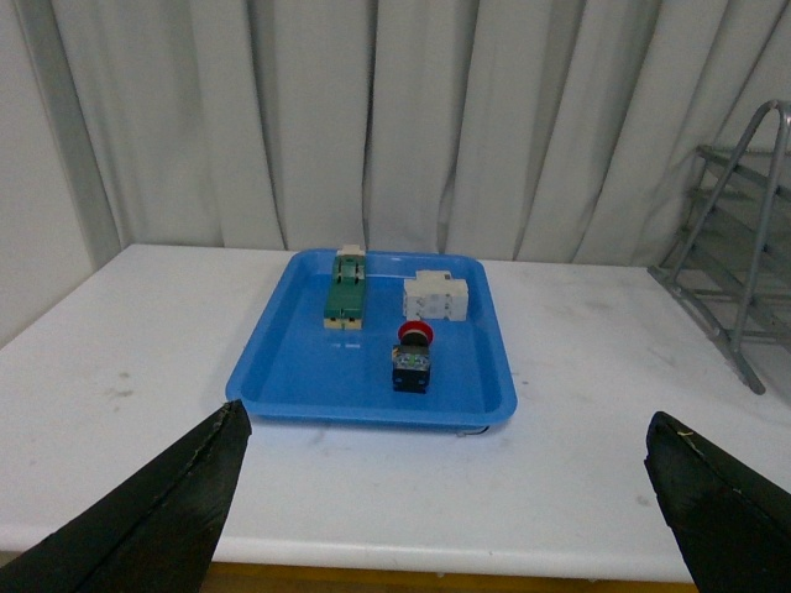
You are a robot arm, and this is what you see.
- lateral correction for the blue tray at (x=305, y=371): left
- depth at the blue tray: 20.2 in
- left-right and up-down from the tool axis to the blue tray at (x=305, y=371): 4.0 in left / 9.8 in down
